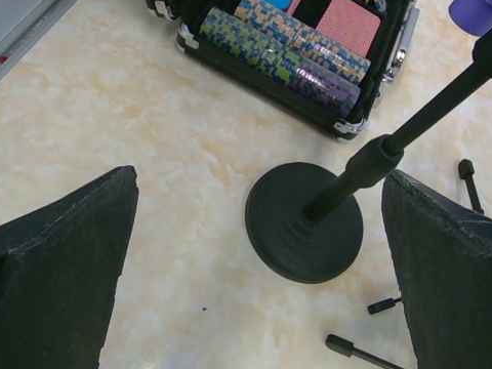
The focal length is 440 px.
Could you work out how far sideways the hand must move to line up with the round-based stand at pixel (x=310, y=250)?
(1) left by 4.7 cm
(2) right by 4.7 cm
2
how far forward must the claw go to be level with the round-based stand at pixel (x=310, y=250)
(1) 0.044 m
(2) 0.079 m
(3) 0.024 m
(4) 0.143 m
2
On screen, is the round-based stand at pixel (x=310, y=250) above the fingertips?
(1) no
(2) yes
1
